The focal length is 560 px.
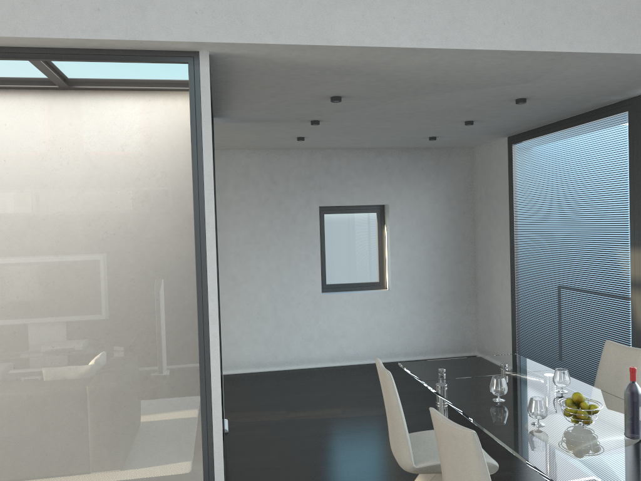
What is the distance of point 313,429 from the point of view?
4.80 m

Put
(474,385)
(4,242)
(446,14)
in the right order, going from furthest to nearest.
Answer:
(474,385), (446,14), (4,242)

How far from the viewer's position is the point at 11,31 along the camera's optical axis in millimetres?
2635

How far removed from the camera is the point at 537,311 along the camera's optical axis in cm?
586

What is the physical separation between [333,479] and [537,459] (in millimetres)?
1847

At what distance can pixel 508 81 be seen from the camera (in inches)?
149

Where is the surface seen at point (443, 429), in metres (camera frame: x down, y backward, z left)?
(0.77, -2.27, -0.50)

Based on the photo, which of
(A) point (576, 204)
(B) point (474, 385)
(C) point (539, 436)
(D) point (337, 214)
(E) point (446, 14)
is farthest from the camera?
(D) point (337, 214)

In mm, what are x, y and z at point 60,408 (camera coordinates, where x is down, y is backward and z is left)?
(865, -2857, 1338)

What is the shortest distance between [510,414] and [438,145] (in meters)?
4.48

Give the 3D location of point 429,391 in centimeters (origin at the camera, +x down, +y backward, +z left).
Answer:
(157, -579, -113)

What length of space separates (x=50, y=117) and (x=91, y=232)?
2.02ft

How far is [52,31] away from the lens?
267 cm

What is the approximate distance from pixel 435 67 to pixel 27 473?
3.19 m

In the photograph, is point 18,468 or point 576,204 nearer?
point 18,468

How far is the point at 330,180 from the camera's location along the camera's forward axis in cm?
689

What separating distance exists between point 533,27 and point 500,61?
10.3 inches

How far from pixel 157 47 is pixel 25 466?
2.24 m

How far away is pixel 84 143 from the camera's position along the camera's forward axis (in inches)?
112

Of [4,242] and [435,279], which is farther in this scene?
[435,279]

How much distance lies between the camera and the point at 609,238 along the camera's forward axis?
4.71 m

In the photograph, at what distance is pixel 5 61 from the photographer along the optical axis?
2.77 metres
